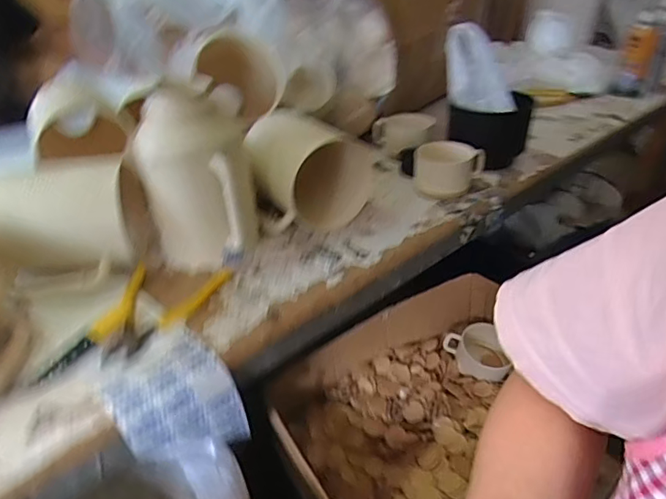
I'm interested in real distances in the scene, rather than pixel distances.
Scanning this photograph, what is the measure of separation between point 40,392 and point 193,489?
0.666 ft

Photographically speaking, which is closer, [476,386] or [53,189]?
[53,189]

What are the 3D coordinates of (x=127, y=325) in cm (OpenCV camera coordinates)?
(-22.2, 8.2, 52.9)

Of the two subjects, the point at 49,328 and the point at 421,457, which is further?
the point at 421,457

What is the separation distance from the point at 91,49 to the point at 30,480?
4.130 feet

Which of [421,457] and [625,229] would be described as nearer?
[625,229]

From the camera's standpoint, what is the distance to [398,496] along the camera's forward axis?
0.649m

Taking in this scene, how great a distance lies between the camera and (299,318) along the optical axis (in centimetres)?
55.9

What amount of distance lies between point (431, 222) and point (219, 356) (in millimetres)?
369

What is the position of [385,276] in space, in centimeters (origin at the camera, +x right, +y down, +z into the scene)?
(6.8, 3.5, 63.9)

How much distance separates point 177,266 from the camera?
0.645m

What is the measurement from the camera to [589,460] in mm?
338

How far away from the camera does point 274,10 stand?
3.007ft

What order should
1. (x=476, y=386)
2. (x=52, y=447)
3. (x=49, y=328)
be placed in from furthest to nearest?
1. (x=476, y=386)
2. (x=49, y=328)
3. (x=52, y=447)

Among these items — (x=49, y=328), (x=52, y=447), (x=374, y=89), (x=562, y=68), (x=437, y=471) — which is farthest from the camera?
(x=562, y=68)

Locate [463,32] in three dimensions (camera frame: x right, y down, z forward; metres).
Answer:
(0.218, -0.364, 0.819)

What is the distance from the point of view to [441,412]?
72.5 centimetres

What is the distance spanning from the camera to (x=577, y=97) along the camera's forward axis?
1.214 m

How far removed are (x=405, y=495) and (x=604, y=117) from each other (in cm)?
91.9

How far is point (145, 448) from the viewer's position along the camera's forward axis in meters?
0.454

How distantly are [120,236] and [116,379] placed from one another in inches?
7.55

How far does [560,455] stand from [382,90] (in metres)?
0.748

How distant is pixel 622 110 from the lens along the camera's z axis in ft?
3.660
